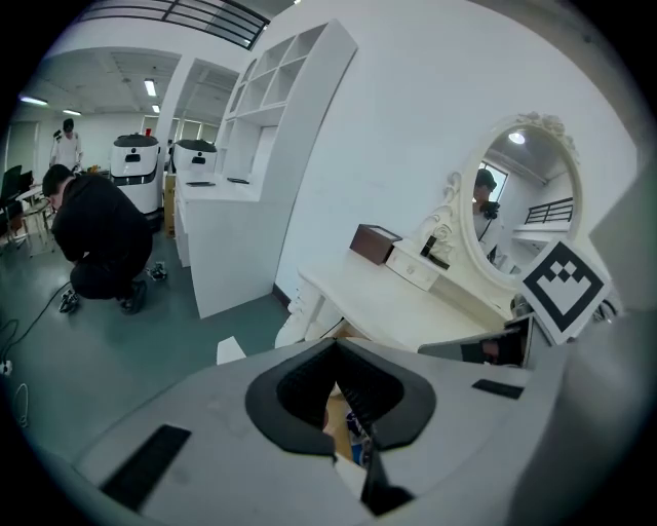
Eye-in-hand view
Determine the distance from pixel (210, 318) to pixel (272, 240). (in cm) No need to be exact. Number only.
66
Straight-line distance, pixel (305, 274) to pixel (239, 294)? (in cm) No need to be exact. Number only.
87
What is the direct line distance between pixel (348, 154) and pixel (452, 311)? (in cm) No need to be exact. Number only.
80
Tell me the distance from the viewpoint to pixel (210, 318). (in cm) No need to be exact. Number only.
82
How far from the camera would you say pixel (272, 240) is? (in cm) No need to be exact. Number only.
96
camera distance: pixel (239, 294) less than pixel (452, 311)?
no
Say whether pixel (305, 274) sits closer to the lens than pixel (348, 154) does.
yes
